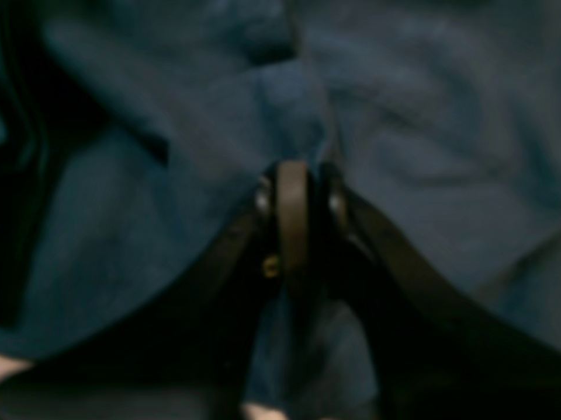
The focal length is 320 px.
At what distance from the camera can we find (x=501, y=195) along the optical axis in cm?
12.0

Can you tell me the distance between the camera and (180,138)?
0.377 feet

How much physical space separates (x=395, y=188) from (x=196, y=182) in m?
0.073

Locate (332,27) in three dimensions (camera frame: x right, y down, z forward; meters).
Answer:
(0.020, -0.071, 0.122)

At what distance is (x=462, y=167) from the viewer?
119mm

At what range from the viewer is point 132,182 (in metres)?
0.122

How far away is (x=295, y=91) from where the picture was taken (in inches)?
4.59

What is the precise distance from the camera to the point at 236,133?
4.66 inches

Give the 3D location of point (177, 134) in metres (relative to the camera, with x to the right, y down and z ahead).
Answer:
(-0.035, -0.026, 0.115)

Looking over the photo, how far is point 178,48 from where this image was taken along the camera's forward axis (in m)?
0.121

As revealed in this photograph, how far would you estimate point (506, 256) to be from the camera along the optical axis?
4.44 inches

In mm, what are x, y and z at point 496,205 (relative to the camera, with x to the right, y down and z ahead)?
(86, -2, 119)

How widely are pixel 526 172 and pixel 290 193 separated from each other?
10.0cm

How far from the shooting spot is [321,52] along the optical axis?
0.120 m

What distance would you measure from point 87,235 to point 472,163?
0.478 ft

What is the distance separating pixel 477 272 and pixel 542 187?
0.046 metres

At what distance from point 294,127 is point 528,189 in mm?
97

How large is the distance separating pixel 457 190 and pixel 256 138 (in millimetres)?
80
